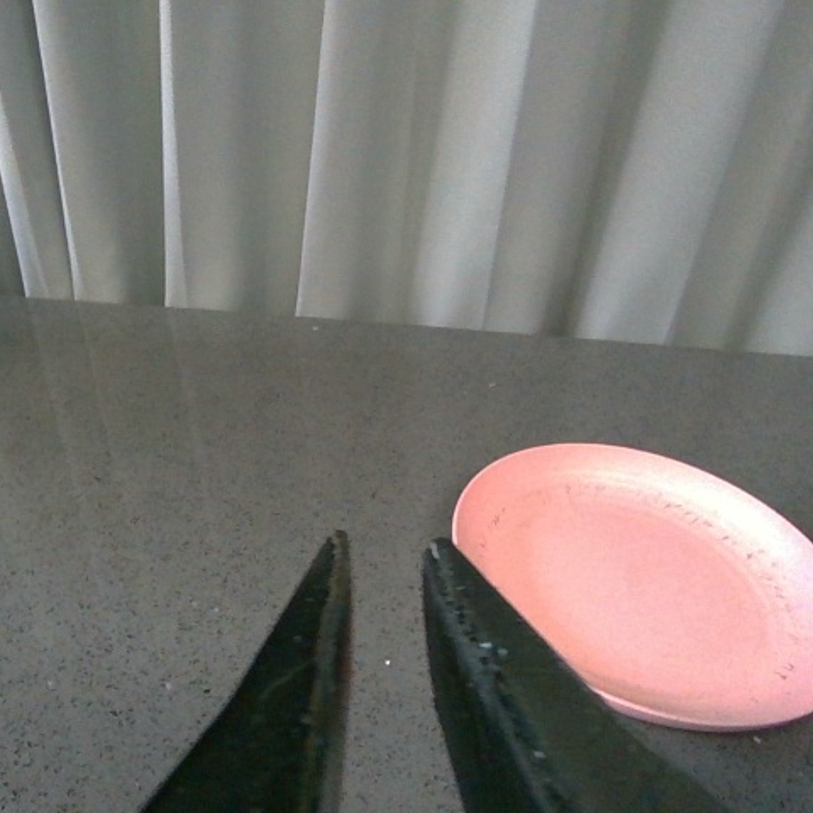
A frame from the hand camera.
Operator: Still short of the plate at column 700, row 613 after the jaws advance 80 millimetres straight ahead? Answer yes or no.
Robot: Yes.
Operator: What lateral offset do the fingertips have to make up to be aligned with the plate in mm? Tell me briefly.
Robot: Probably 214 millimetres right.
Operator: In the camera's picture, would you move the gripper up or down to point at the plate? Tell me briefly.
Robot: Down in the wrist-cam view.
